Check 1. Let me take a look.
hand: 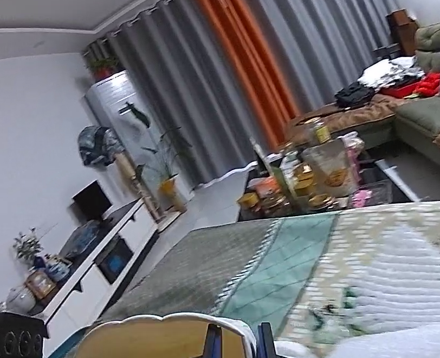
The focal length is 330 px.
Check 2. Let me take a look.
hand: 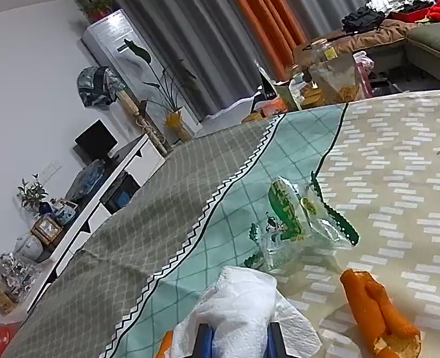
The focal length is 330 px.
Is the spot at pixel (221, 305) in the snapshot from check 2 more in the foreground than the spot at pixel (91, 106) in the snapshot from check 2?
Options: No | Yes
Yes
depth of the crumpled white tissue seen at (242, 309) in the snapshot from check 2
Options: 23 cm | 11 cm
11 cm
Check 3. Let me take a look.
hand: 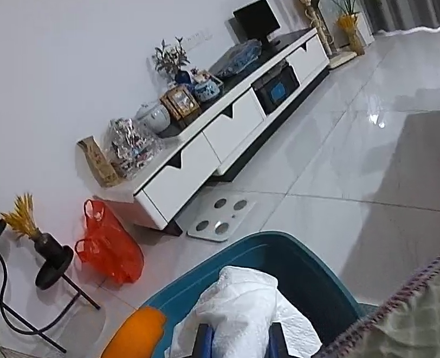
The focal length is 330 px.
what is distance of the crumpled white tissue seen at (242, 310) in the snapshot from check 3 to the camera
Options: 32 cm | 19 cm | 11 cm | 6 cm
11 cm
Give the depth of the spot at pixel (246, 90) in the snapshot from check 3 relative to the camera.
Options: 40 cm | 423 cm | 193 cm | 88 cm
193 cm
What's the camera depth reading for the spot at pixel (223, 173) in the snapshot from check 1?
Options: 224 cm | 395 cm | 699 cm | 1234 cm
395 cm
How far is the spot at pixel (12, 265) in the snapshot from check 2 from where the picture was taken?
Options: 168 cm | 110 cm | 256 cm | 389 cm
168 cm
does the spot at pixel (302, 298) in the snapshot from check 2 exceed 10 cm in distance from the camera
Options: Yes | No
Yes
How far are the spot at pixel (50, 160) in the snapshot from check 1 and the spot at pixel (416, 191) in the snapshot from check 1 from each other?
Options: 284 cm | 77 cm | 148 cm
284 cm
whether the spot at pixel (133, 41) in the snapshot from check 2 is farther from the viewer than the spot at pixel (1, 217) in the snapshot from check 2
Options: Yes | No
Yes
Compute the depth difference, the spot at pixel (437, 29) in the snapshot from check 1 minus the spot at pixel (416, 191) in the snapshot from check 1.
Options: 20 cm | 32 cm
32 cm
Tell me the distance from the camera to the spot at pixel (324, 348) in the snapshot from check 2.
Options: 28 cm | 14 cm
14 cm
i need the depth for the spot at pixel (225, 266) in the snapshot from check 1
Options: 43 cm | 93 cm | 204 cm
43 cm
